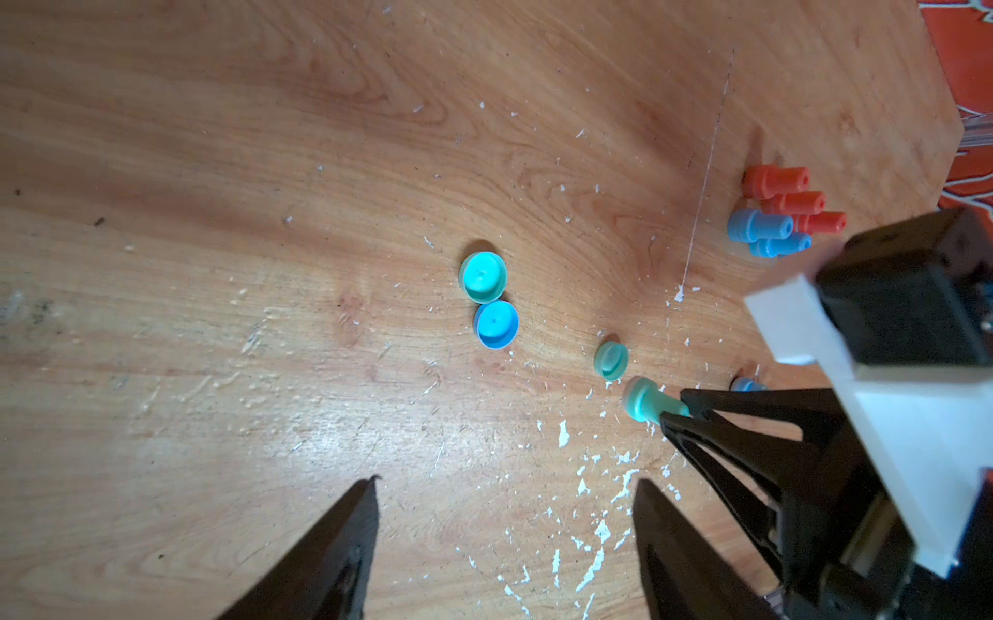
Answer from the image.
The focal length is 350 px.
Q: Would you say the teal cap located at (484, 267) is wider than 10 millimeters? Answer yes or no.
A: Yes
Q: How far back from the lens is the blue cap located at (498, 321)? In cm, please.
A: 20.3 centimeters
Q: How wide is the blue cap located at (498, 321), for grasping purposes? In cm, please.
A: 2.7 centimeters
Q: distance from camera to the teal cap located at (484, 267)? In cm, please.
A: 19.1 centimeters
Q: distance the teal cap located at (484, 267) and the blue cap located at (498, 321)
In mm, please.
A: 31 millimeters
